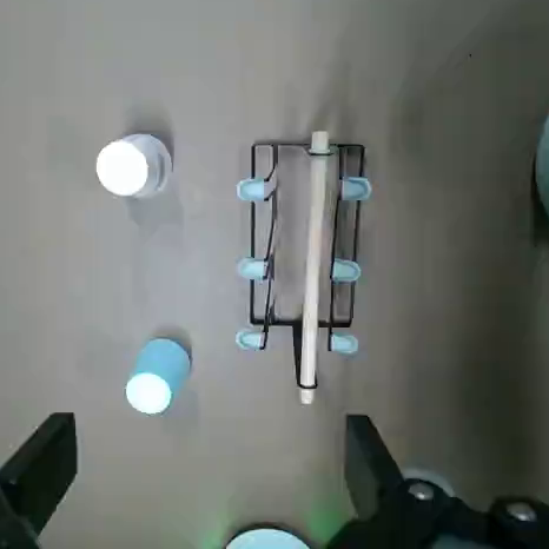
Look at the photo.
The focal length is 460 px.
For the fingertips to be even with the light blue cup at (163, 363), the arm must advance 40.0 centimeters.
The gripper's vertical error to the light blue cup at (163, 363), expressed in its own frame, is 11.4 centimeters down.
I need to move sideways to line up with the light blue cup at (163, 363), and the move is 9.1 centimeters left.
